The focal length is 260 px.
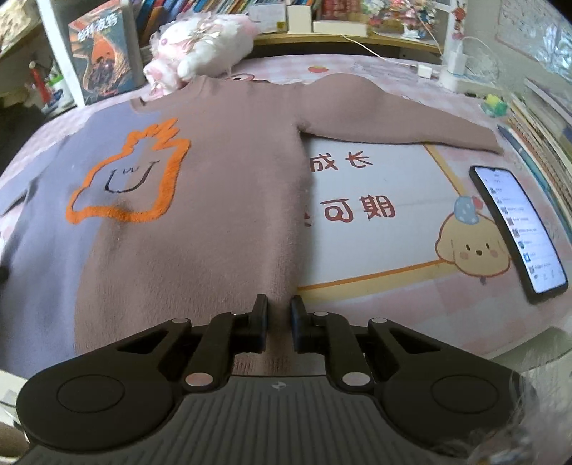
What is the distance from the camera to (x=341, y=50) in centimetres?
49.6

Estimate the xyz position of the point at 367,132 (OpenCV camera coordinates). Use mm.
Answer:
(102, -118, 270)

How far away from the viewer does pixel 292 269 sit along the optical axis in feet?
0.575

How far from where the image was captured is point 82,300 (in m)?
0.158

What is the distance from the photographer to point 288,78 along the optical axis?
15.25 inches

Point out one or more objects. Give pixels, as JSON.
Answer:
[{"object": "lit phone", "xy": [518, 225]}]

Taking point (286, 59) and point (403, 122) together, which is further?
point (286, 59)

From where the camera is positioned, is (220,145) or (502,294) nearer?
(502,294)

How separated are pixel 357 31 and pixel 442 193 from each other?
480 millimetres

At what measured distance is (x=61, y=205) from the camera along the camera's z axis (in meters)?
0.239

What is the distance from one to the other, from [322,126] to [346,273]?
0.557ft

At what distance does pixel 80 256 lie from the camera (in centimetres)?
19.2

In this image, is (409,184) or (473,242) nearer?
(473,242)

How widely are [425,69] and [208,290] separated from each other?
1.778ft

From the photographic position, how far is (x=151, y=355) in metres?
0.062

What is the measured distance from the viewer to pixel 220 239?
19.6 centimetres

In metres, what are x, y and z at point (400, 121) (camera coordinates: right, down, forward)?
(0.154, -0.143, 0.282)

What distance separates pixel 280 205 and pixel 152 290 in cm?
11.6
